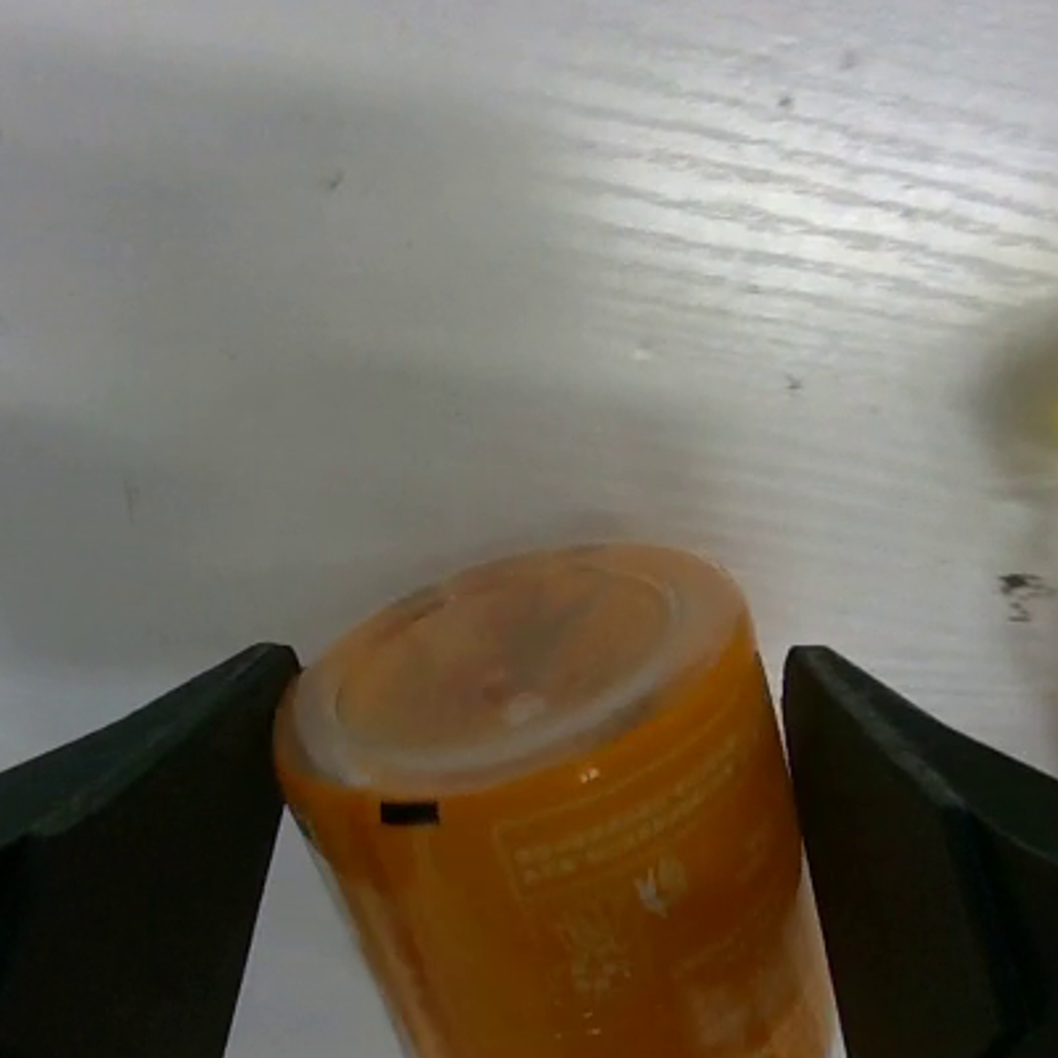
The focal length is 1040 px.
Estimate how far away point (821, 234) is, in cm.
15.4
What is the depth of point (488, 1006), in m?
0.113
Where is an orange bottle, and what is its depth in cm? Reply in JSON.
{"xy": [532, 771], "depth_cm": 10.4}
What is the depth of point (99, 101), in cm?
14.1
